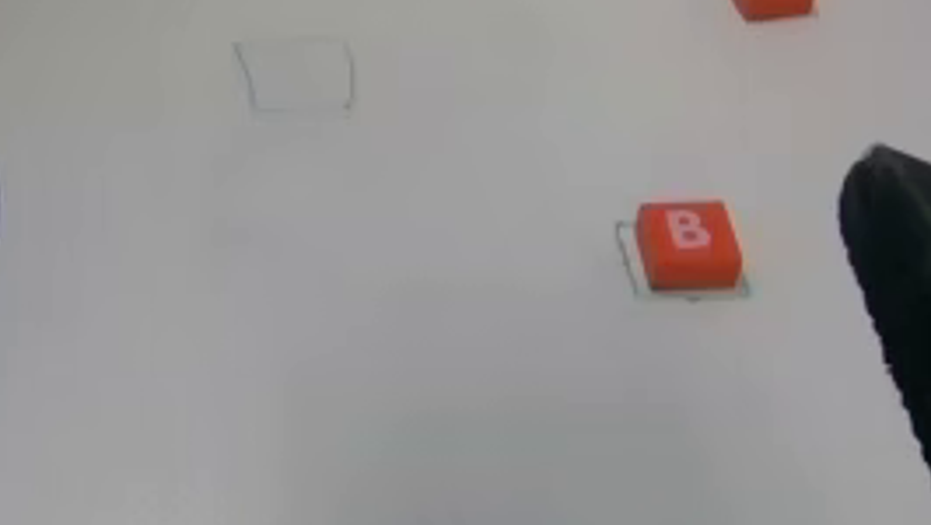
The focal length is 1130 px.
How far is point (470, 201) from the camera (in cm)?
42.9
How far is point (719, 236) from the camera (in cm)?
38.9
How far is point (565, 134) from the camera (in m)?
0.452
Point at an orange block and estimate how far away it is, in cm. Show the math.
Location: (687, 246)
Edges: (638, 248), (736, 248)
Size in pixels = 736 - 638 = 98 px
Real size ≈ 3.3 cm
Depth = focal length · real size / size in pixels = 1130 · 3.3 / 98 = 38.1 cm
